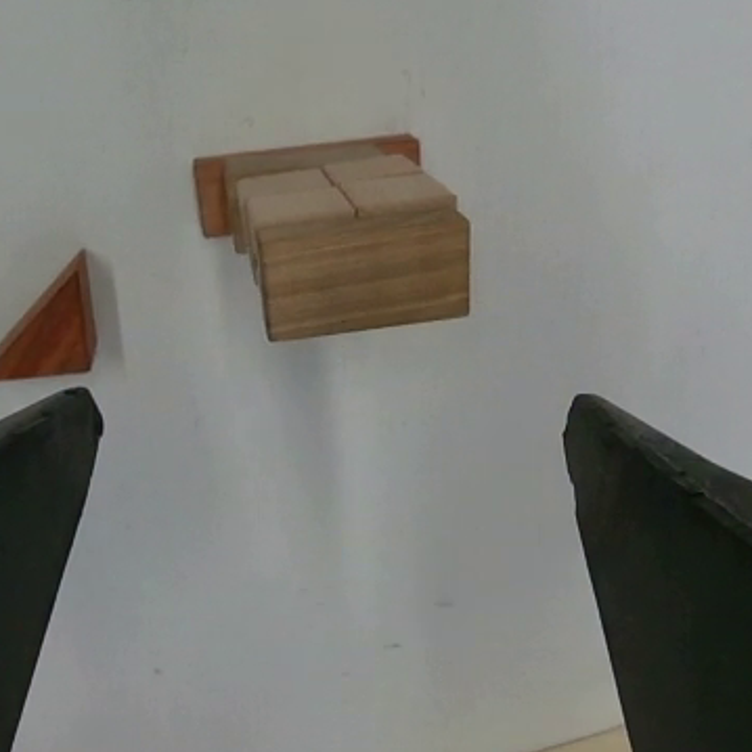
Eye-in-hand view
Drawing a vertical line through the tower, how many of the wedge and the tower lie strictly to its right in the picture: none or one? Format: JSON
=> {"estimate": "none"}
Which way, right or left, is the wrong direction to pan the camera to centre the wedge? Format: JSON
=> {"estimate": "right"}
